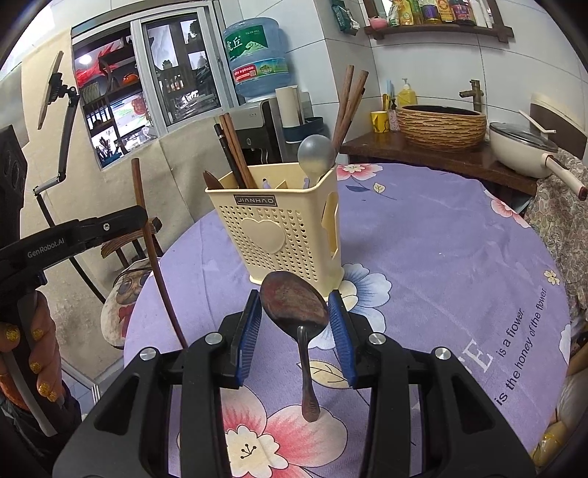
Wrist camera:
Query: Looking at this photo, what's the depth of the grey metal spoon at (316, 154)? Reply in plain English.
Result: It's 20.2cm away.
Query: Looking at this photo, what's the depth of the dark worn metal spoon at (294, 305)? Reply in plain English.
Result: It's 11.5cm away.
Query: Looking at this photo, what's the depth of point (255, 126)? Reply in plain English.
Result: It's 83.8cm away.
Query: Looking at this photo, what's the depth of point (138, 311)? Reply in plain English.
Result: It's 31.7cm away.
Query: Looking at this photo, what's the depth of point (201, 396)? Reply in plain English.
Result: It's 4.9cm away.
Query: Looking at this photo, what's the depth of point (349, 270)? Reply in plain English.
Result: It's 30.7cm away.
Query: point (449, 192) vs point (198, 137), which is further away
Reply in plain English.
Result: Point (198, 137) is further away.
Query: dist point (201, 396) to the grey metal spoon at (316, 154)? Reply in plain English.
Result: Estimated: 20.2cm.
